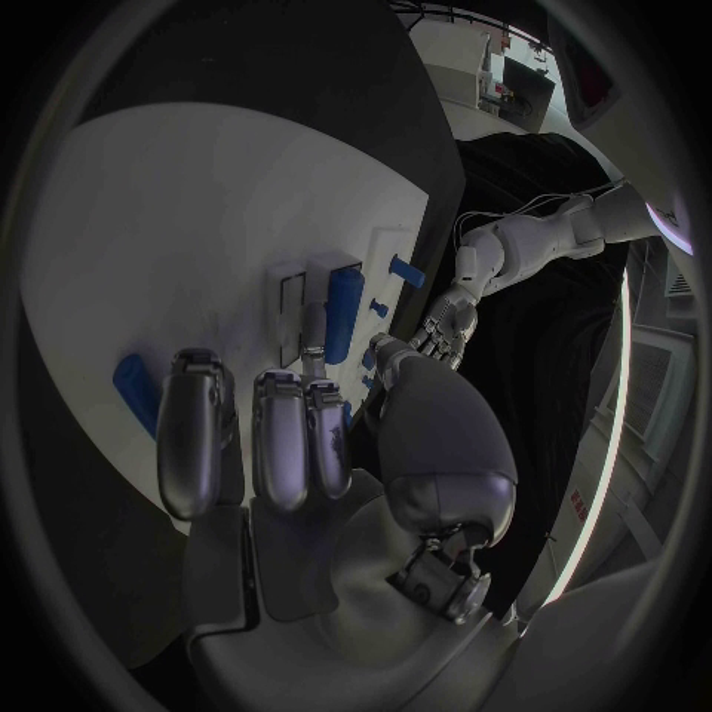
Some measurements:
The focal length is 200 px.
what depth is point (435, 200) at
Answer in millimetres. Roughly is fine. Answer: 305
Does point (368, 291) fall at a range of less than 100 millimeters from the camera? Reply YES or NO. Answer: NO
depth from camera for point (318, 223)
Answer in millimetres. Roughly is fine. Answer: 119
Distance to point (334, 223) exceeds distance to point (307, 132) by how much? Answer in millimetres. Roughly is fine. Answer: 51
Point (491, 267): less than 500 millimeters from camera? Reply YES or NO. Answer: YES
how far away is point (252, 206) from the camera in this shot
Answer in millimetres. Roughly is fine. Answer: 79
